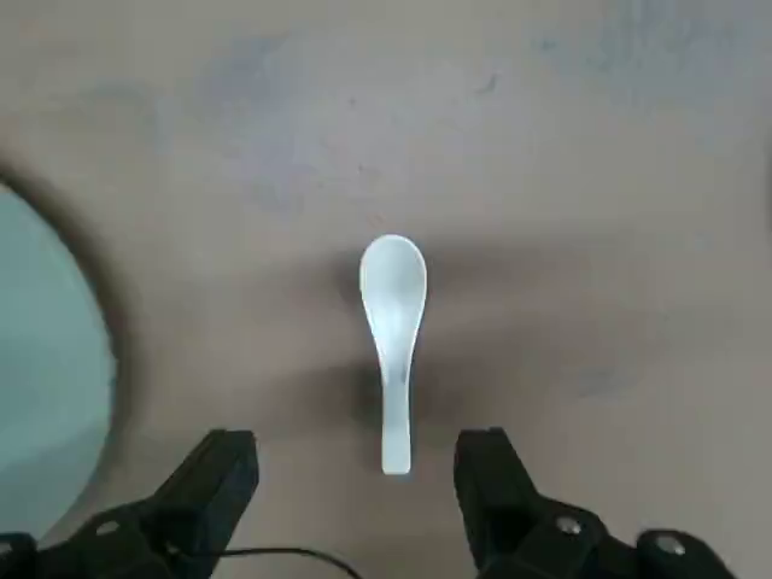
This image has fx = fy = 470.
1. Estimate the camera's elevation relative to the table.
about 261 millimetres
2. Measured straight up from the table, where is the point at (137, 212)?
about 0 millimetres
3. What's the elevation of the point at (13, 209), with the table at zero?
about 31 millimetres
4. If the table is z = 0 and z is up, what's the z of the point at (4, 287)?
about 65 millimetres
